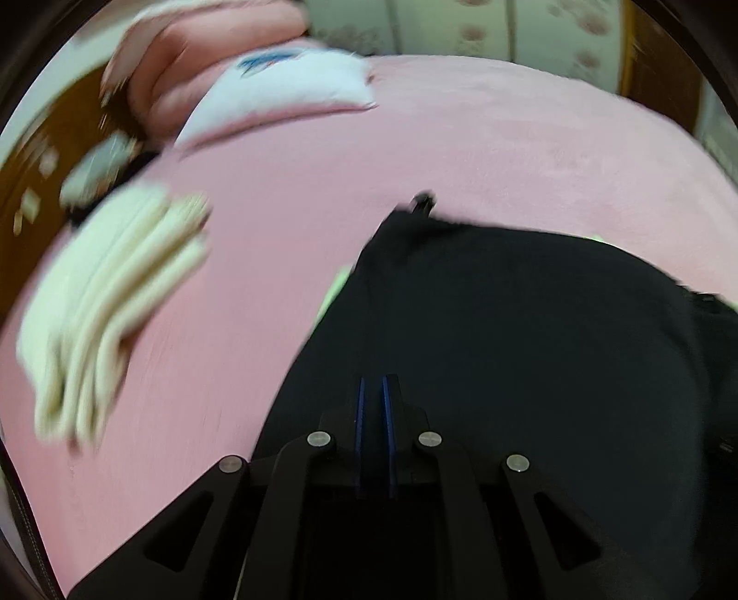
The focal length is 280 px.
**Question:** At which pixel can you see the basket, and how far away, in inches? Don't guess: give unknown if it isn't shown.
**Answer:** unknown

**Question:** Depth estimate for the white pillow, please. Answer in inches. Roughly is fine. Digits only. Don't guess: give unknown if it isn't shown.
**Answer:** 17

